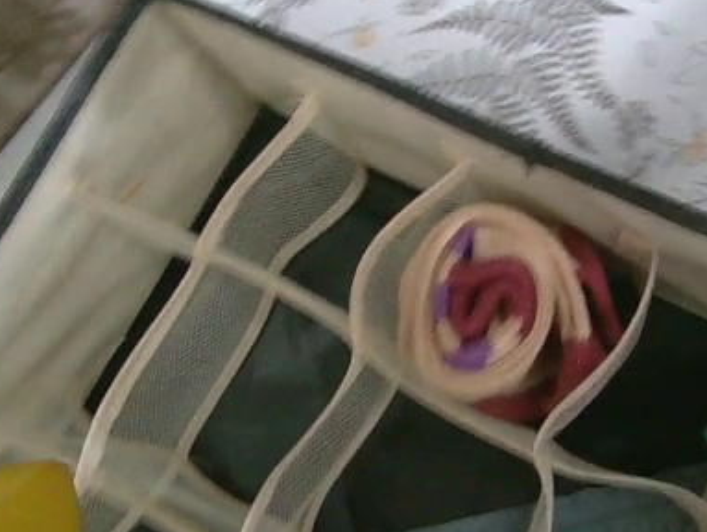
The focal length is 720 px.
(1) What is the direct line distance between point (484,163) and point (423,362), in centimetres? Return JSON.
Solution: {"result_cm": 6.5}
(2) Please compute the straight-line distance between point (89,43) and point (685,276). Answer in centimetres. Return JSON.
Solution: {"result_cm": 33.8}
(3) What's the depth to point (702,178), in centimetres? Return JSON.
Solution: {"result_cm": 28.4}
